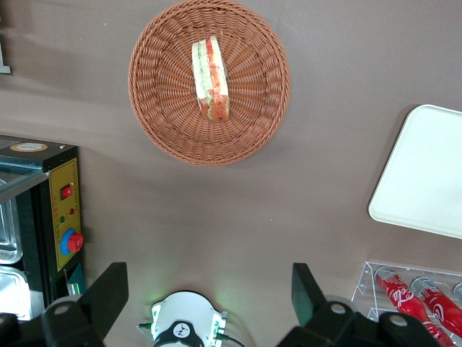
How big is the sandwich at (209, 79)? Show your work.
True size ≈ 14.9 cm
Edges: (204, 39), (216, 121)
Size in the image = √((216 - 204)² + (121 - 39)²) = 83 px
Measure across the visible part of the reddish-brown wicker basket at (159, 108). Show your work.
True size ≈ 29.1 cm
Edges: (128, 83), (289, 83)
Size in the image = 289 - 128 = 161 px
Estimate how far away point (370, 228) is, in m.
0.653
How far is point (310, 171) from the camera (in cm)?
60.9
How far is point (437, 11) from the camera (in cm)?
49.9
